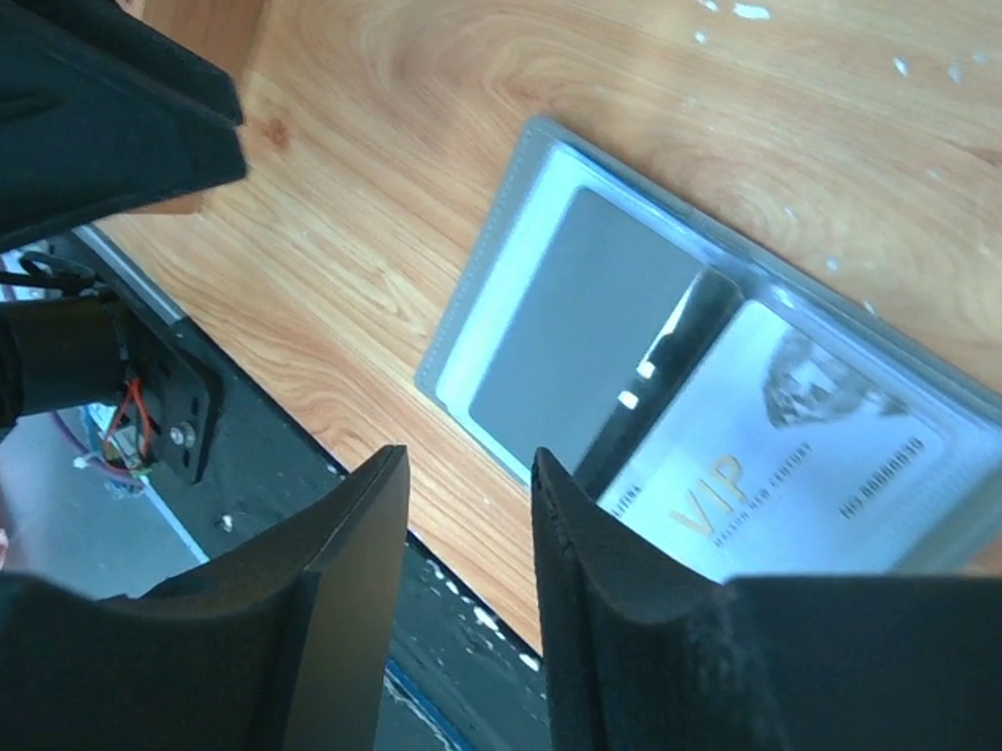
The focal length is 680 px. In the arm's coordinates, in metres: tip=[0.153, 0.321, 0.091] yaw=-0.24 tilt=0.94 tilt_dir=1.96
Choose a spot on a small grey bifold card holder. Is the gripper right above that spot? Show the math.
Small grey bifold card holder: at (783, 442)
Where the gripper would land: (606, 415)
Gap right in the image: about 0.050 m
Gap up in the image: about 0.000 m
Image right, in the arm's axes = (cos(yaw), sin(yaw)) = (cos(-0.24), sin(-0.24)) = (0.971, -0.238)
Image up, in the arm's axes = (-sin(yaw), cos(yaw)) = (0.238, 0.971)
Move = gap right * image right + gap up * image up = 0.050 * (0.971, -0.238) + 0.000 * (0.238, 0.971) = (0.049, -0.012) m
Goal = tip + move = (0.153, 0.321) + (0.049, -0.012) = (0.202, 0.309) m
Length of the move = sqrt(0.049^2 + (-0.012)^2) = 0.050 m
Lined up (within 0.02 m)? 0.050 >= 0.02, so no
